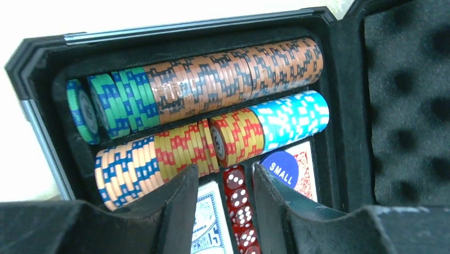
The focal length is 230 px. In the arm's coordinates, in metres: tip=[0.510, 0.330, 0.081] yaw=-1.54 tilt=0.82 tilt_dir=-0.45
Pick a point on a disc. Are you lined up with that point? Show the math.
Disc: pixel (80, 106)
Spot straight below the gripper: (216, 165)
Offset right in the image ~ -0.079 m
Offset up in the image ~ 0.041 m
Image right, in the arm's axes = (cos(yaw), sin(yaw)) = (cos(-1.54), sin(-1.54)) = (0.031, -1.000)
Image up, in the arm's axes = (-sin(yaw), cos(yaw)) = (1.000, 0.031)
Move = offset right * image right + offset up * image up = -0.079 * (0.031, -1.000) + 0.041 * (1.000, 0.031) = (0.039, 0.080) m
Target = tip + move = (0.510, 0.330) + (0.039, 0.080) = (0.549, 0.410) m
Length of the move = sqrt(0.039**2 + 0.080**2) = 0.089 m
Lined up (within 0.02 m)? 0.089 >= 0.02, so no
